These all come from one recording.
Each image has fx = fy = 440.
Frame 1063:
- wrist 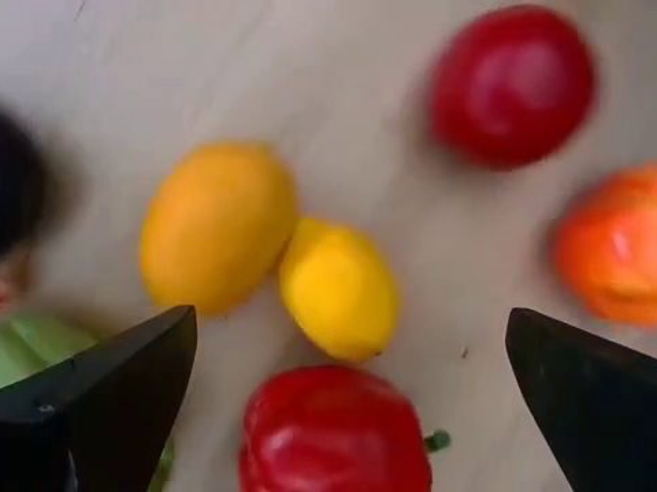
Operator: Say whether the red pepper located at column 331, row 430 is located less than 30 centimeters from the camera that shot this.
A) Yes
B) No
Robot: A) Yes
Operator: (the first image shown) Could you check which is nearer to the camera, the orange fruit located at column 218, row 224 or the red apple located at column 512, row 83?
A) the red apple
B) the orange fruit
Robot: B) the orange fruit
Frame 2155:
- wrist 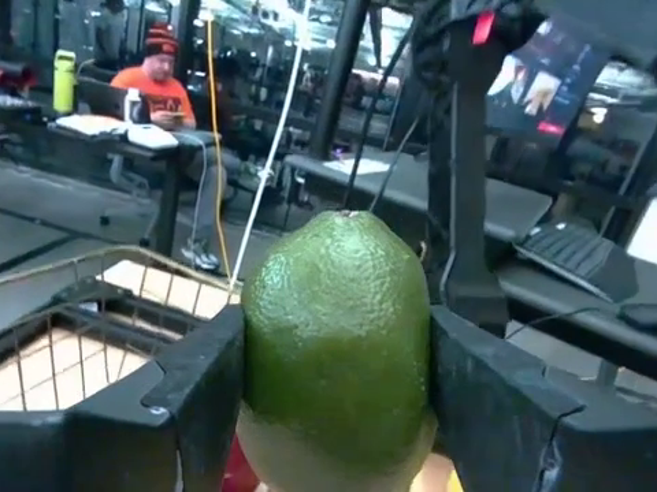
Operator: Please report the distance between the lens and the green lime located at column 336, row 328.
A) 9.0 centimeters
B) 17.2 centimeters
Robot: A) 9.0 centimeters
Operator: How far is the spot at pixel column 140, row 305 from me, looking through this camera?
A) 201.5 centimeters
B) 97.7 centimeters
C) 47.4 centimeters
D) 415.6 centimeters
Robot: C) 47.4 centimeters
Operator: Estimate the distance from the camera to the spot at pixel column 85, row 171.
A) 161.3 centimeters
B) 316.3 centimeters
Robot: B) 316.3 centimeters
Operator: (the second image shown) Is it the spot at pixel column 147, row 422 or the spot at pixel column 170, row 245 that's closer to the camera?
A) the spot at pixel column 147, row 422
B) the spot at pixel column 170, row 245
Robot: A) the spot at pixel column 147, row 422
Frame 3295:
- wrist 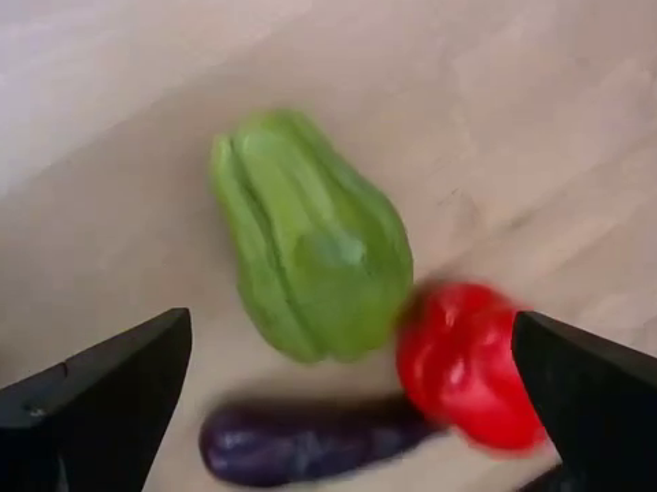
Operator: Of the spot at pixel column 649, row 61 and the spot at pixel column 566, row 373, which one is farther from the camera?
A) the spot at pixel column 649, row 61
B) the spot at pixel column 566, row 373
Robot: A) the spot at pixel column 649, row 61
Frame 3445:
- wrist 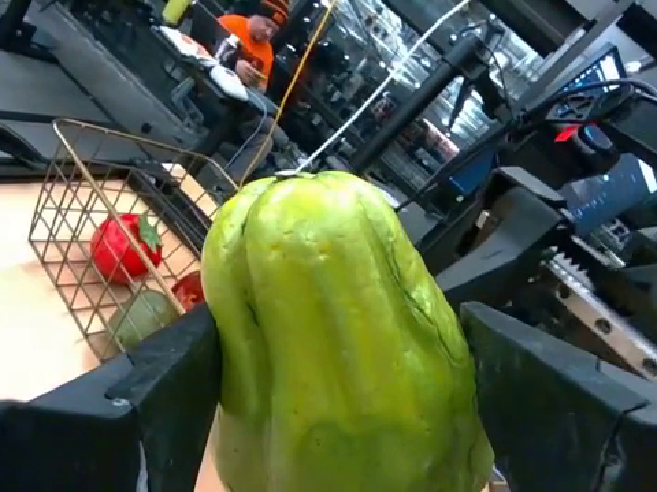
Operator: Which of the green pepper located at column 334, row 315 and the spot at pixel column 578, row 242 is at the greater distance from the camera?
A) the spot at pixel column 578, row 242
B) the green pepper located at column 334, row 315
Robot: A) the spot at pixel column 578, row 242
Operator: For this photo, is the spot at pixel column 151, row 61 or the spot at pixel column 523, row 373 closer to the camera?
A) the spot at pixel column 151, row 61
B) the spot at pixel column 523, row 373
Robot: B) the spot at pixel column 523, row 373
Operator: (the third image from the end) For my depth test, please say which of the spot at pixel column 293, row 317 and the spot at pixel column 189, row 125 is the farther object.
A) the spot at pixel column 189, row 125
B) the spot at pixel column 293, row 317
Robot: A) the spot at pixel column 189, row 125
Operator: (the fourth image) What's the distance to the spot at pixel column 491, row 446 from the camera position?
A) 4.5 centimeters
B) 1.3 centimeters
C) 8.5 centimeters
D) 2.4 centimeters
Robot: C) 8.5 centimeters
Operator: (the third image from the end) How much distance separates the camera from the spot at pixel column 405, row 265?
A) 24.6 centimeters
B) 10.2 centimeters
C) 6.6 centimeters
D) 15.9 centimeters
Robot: B) 10.2 centimeters
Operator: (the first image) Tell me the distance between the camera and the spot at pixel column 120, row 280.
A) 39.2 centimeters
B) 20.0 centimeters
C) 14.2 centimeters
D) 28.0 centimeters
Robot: B) 20.0 centimeters
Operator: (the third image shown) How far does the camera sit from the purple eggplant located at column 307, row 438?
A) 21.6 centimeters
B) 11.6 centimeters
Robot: A) 21.6 centimeters
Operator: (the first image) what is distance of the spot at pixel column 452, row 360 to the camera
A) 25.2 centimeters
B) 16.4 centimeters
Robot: A) 25.2 centimeters
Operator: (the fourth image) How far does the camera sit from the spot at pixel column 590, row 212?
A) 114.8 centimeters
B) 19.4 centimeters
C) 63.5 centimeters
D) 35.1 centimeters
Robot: A) 114.8 centimeters
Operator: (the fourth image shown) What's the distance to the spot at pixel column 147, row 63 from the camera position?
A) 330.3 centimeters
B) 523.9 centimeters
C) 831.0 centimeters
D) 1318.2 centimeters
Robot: A) 330.3 centimeters
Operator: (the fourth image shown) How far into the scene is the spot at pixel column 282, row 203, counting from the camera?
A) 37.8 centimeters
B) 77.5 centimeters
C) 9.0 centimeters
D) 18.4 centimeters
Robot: C) 9.0 centimeters
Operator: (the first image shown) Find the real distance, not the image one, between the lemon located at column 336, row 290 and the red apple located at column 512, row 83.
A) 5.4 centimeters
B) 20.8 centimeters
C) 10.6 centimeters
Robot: C) 10.6 centimeters
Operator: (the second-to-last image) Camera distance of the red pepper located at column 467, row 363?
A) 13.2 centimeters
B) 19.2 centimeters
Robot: B) 19.2 centimeters
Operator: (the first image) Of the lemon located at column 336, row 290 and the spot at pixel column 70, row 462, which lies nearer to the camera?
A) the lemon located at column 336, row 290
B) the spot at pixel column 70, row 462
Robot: B) the spot at pixel column 70, row 462
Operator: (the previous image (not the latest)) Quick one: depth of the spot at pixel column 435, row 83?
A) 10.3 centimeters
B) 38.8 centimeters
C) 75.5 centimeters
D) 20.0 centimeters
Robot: D) 20.0 centimeters
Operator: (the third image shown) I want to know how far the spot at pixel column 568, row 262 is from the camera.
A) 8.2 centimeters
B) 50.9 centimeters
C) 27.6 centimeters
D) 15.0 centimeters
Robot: C) 27.6 centimeters
